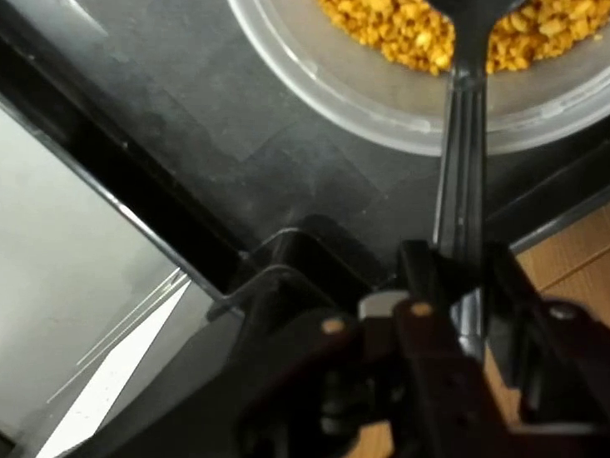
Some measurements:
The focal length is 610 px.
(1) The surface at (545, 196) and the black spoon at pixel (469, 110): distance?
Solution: about 61 mm
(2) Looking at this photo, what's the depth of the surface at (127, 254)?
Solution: about 1369 mm
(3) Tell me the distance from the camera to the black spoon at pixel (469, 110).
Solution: about 148 mm
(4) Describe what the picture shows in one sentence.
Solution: A black robot gripper holds a dark spoon over a clear plastic bowl of yellow-orange crumbly bits, which sits in a black tray.
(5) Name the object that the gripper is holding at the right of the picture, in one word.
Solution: Spoon
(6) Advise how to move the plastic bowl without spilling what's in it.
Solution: Keep it level and move slowly.
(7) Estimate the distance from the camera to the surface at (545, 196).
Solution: about 193 mm
